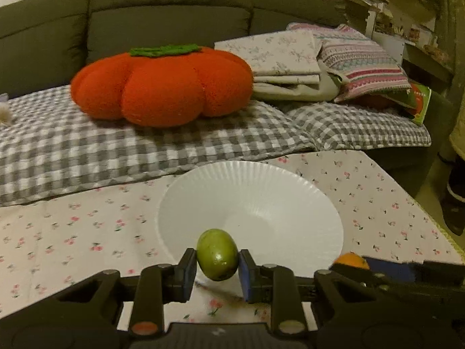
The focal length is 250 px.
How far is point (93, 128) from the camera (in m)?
0.37
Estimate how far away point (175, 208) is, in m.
0.28
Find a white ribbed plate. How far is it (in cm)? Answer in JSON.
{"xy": [274, 213], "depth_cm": 32.1}
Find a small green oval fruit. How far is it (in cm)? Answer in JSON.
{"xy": [216, 246], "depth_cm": 14.3}
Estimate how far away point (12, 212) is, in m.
0.29
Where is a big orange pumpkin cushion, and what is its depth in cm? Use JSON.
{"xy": [166, 90], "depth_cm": 33.5}
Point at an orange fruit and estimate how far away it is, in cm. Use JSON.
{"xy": [350, 258], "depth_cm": 17.2}
